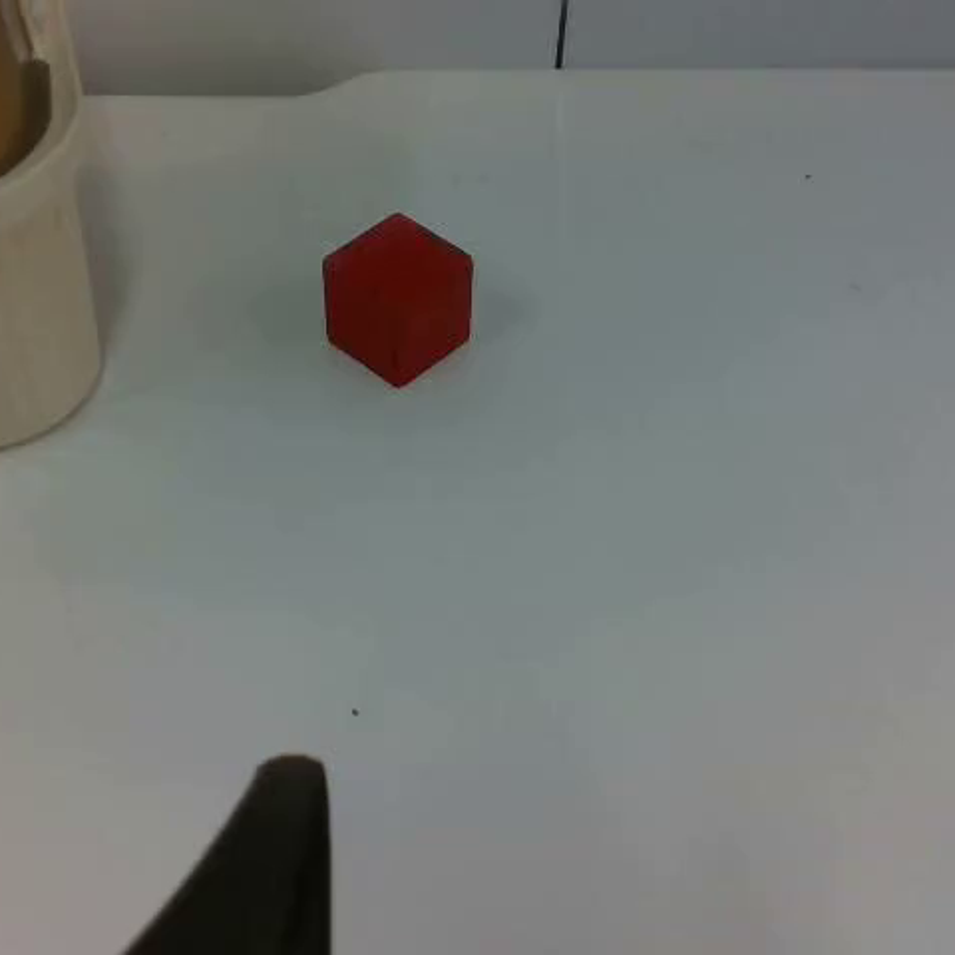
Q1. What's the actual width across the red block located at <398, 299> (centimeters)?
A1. 7.6 cm

